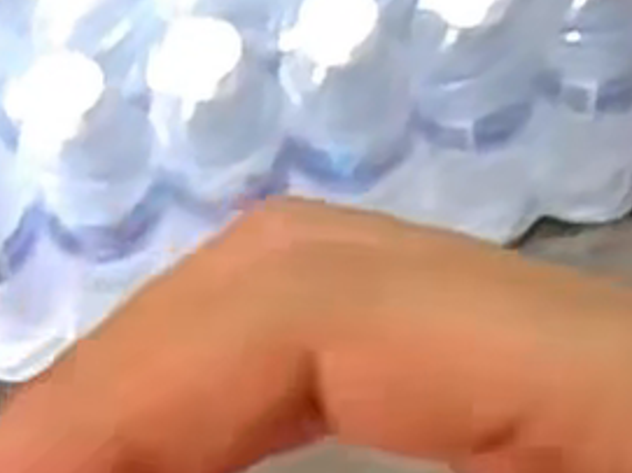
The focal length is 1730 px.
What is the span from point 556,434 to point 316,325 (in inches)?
1.09

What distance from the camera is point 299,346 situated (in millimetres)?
186

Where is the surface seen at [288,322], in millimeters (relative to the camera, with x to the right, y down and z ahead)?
(-3, 9, 186)

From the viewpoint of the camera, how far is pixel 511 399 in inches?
7.24

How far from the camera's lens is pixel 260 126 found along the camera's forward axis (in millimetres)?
789

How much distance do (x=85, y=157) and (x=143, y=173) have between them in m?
0.028

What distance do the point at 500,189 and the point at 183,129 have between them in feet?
0.662

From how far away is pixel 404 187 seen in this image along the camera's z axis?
901 millimetres

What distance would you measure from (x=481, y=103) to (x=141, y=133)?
157mm

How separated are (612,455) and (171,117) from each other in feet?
2.009

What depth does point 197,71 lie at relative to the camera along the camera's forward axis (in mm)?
748

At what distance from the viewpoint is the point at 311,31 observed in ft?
2.457

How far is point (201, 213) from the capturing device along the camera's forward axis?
819 millimetres

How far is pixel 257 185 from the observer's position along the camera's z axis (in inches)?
31.80

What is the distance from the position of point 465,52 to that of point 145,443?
0.614 metres

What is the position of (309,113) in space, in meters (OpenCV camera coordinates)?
(-0.003, -0.056, 0.789)

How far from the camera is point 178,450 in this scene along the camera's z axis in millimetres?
186

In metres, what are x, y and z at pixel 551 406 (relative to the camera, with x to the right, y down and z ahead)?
(0.025, 0.018, 0.183)
